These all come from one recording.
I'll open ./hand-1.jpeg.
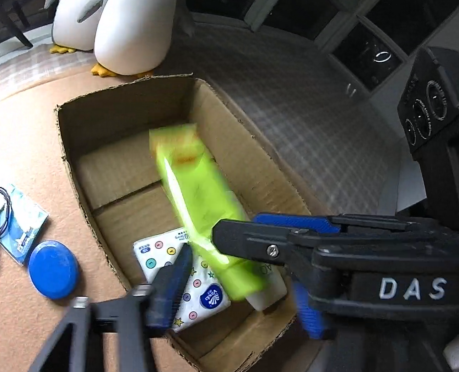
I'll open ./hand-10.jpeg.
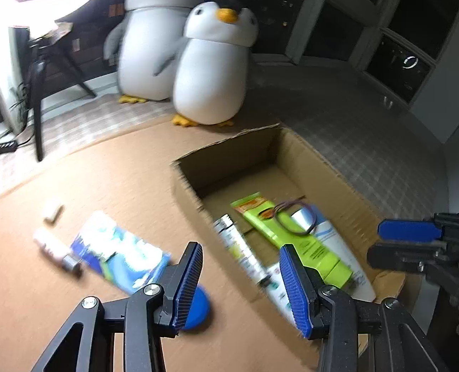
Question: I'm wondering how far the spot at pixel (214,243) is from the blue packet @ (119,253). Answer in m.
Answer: 0.105

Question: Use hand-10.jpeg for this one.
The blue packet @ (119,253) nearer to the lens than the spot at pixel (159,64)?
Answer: yes

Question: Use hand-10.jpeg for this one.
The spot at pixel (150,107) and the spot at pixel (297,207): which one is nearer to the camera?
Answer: spot at pixel (297,207)

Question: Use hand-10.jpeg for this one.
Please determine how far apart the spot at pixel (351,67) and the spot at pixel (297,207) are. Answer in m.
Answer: 1.316

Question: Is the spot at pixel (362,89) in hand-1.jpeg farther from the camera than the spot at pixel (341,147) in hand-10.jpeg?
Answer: yes

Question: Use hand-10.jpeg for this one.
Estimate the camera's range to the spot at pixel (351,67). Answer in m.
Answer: 1.087

